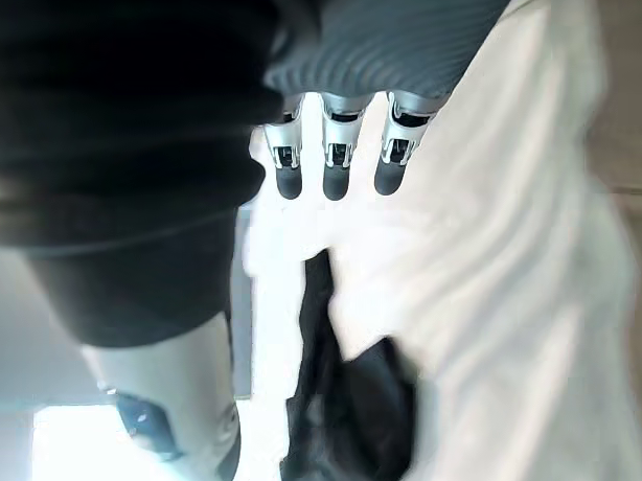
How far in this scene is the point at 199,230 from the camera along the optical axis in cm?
6.0

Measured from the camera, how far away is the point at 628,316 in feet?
0.724

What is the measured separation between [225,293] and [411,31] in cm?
6.9

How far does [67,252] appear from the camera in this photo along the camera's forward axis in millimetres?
50

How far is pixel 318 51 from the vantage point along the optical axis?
6.8cm

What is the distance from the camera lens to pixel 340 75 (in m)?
0.078

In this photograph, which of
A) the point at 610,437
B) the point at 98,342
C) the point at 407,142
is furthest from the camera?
the point at 610,437

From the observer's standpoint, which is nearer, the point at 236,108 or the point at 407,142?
the point at 236,108

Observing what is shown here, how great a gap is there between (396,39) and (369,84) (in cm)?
1.4

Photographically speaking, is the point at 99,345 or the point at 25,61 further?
the point at 99,345

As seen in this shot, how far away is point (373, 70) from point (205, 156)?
0.048 m

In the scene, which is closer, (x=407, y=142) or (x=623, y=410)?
(x=407, y=142)

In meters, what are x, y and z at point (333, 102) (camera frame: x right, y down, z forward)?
(0.004, -0.051, 0.121)

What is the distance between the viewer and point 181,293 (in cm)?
6.2

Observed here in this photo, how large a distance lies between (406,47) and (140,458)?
4.50 inches

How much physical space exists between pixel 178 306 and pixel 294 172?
0.384 ft

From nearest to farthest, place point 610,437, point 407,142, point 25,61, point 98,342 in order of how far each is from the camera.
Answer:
point 25,61
point 98,342
point 407,142
point 610,437

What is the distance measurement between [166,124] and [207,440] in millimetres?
74

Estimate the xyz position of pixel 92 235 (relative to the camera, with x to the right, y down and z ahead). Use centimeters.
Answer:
(-3.7, -0.1, 5.0)

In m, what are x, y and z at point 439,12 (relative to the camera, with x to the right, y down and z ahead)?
(0.024, -0.045, 0.066)

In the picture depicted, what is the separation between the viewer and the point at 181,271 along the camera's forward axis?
2.40 inches

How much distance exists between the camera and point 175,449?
7.2 cm

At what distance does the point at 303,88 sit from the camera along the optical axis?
3.17 inches
